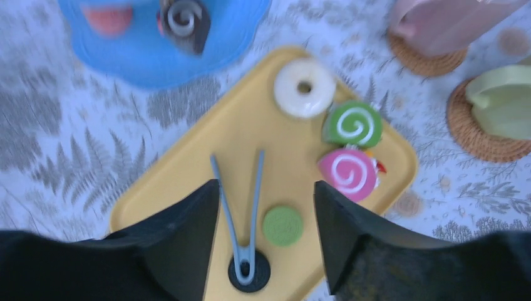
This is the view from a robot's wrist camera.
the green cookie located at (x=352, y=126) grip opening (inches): 2
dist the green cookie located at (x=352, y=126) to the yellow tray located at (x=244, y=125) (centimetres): 12
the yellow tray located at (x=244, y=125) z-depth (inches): 13
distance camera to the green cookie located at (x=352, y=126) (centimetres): 28
